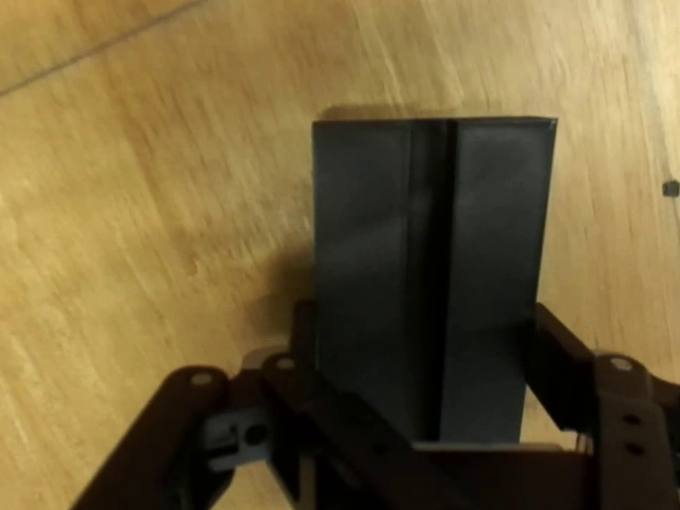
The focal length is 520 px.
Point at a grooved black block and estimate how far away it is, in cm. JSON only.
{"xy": [433, 185], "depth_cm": 14.6}
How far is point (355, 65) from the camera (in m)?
0.153
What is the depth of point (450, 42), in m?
0.150
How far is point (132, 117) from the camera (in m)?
0.159
